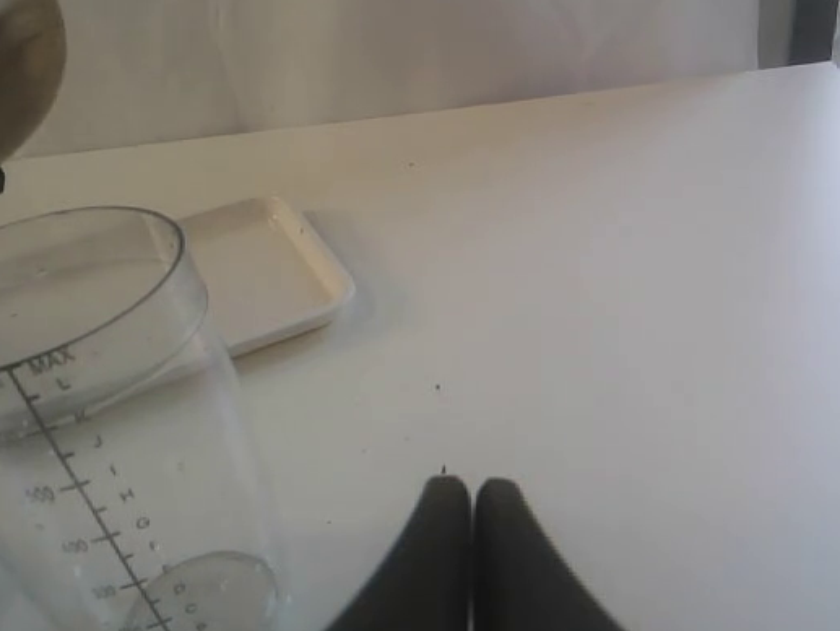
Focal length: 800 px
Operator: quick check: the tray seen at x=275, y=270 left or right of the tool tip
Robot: Left.
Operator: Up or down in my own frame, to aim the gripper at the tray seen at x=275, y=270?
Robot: Down.
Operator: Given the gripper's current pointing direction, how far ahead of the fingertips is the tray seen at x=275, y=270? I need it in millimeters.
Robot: 408 millimeters.
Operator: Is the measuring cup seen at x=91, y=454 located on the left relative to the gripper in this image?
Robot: Yes.
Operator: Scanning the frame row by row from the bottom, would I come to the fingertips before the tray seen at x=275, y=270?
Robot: Yes.
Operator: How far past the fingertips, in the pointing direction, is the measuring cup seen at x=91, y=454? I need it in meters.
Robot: 0.085 meters.
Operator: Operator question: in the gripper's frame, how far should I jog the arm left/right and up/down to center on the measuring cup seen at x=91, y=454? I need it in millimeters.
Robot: Left 96 millimeters / down 26 millimeters.
